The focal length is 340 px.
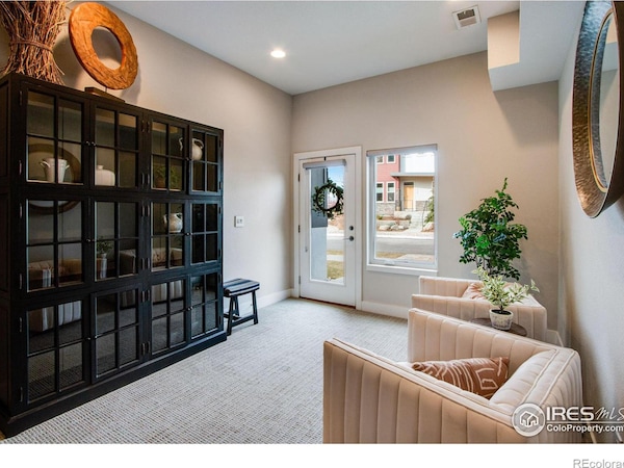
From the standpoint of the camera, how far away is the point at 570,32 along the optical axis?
7.91ft

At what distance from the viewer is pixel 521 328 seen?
209 cm

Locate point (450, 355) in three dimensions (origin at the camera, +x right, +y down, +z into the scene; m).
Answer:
(0.70, 0.61, 1.72)

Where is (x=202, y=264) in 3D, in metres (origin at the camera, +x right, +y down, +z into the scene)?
(-1.02, 0.28, 3.11)

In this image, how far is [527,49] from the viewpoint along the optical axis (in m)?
2.69

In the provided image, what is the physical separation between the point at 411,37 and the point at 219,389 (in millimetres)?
3609

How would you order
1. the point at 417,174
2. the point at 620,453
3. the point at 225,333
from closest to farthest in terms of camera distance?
the point at 620,453, the point at 225,333, the point at 417,174

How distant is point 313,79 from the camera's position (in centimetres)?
439

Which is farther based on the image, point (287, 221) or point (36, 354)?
point (287, 221)

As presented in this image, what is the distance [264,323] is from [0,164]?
2696 millimetres

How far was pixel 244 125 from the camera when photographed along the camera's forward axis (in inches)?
165

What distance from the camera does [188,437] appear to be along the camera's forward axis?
1904 millimetres

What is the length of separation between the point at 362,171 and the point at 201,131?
2.12m

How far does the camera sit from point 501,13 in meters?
2.94

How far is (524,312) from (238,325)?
2.73 meters

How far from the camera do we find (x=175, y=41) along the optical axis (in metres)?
3.33

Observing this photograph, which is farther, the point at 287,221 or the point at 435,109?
the point at 287,221

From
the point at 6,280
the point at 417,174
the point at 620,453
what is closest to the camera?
the point at 620,453

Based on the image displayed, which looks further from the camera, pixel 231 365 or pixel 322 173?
pixel 322 173

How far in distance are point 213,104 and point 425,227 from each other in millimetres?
2862

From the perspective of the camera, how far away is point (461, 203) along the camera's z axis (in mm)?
3781

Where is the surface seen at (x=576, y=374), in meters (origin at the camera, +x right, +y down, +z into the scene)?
(0.99, 0.53, 1.28)

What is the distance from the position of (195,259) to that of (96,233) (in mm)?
897
